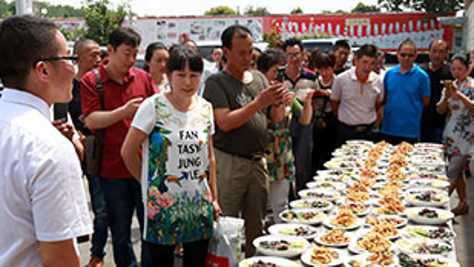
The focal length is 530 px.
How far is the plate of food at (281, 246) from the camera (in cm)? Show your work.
Edges: (253, 243), (306, 249)
Real size ≈ 33.9 cm
Size in the image = √((306 - 253)² + (249 - 243)²) = 53 px
Distance = focal length × real size / size in the image = 530 × 33.9 / 53 = 339.0 cm
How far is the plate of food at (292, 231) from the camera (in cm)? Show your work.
Edges: (269, 226), (317, 233)
Real size ≈ 33.5 cm
Size in the image = √((317 - 269)² + (233 - 226)²) = 49 px
Distance = focal length × real size / size in the image = 530 × 33.5 / 49 = 362.3 cm
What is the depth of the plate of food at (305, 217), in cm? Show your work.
Edges: (280, 214), (325, 218)
Real size ≈ 33.9 cm
Size in the image = √((325 - 280)² + (218 - 214)²) = 45 px
Distance = focal length × real size / size in the image = 530 × 33.9 / 45 = 399.3 cm
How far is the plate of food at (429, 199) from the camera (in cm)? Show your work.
Edges: (403, 196), (449, 198)
Real size ≈ 38.4 cm
Size in the image = √((449 - 403)² + (198 - 196)²) = 46 px
Distance = focal length × real size / size in the image = 530 × 38.4 / 46 = 442.4 cm
